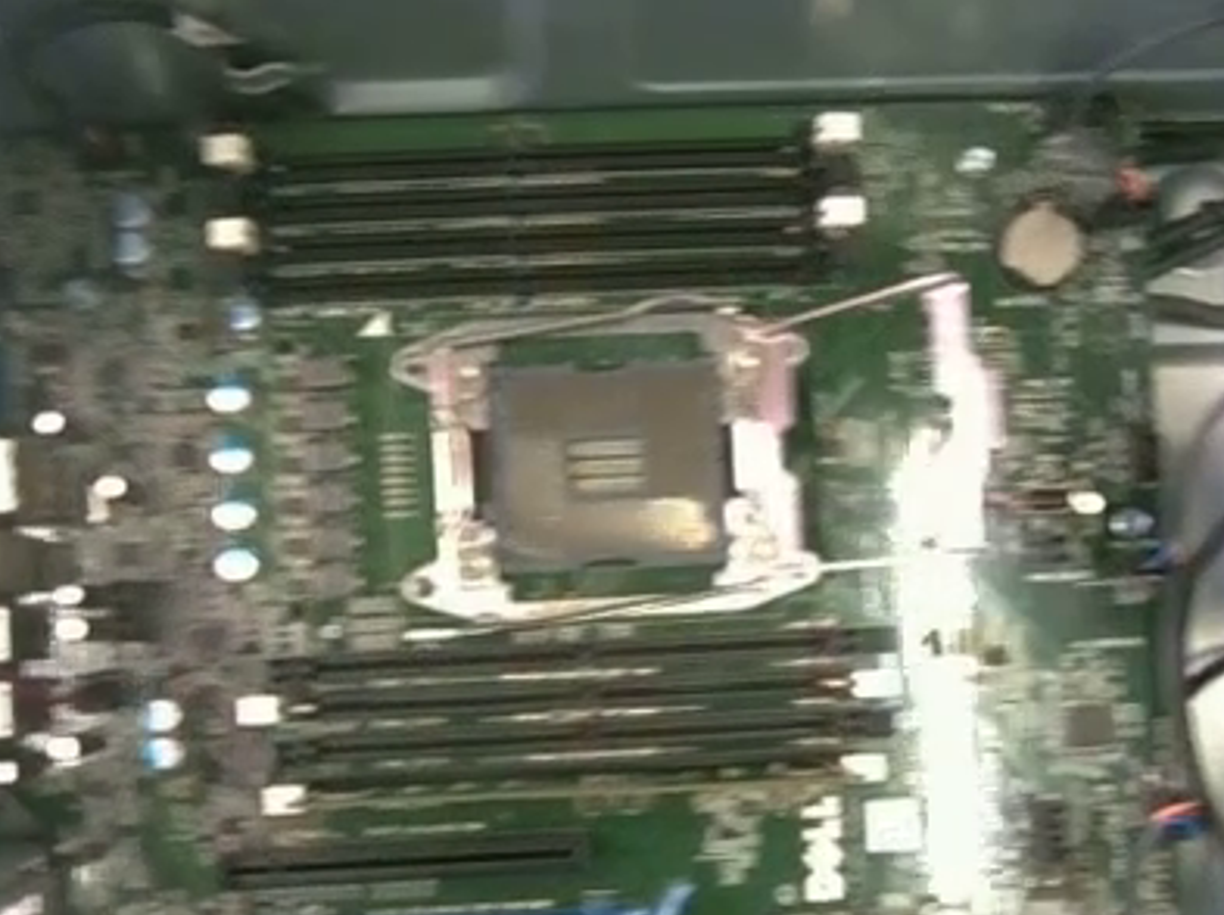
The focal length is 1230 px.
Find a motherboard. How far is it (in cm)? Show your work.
Position in the image: (612, 539)
Edge pixels: (49, 658), (1145, 630)
Apparent size = √((1145 - 49)² + (658 - 630)²) = 1096 px
Physical size ≈ 27.6 cm
Depth = focal length · physical size / apparent size = 1230 · 27.6 / 1096 = 31.0 cm
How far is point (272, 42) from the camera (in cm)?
27.6
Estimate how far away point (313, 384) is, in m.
0.30
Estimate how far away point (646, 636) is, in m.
0.31
